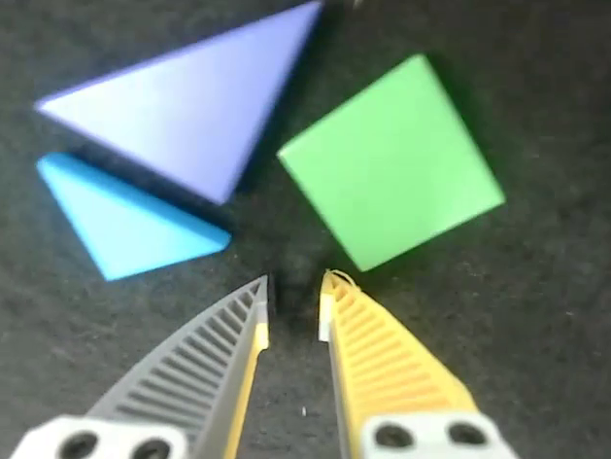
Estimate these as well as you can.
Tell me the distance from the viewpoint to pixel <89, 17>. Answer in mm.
123 mm.
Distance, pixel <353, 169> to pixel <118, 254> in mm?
80 mm.
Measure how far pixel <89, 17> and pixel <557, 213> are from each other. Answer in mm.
147 mm.
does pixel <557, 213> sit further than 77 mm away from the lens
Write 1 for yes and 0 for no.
1
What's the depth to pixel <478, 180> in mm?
125 mm.
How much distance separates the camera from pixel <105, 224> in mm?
138 mm.
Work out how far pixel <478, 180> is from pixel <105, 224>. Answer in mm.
113 mm.
